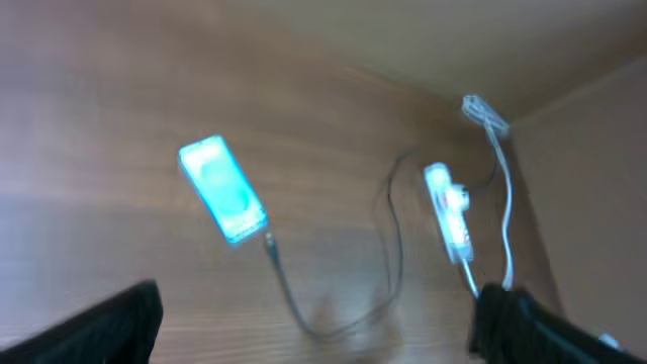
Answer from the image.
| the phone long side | 16 cm |
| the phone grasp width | 7 cm |
